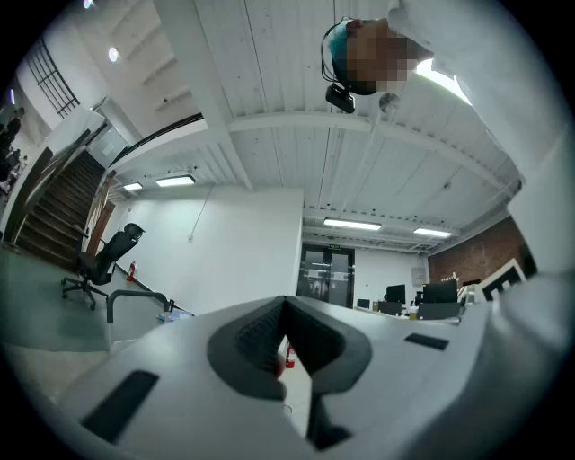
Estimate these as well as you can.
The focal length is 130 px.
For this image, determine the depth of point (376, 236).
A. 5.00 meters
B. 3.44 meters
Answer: B.
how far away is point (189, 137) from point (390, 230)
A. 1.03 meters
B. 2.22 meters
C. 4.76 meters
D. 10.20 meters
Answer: C.
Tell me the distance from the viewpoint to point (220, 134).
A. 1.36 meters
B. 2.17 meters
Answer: A.
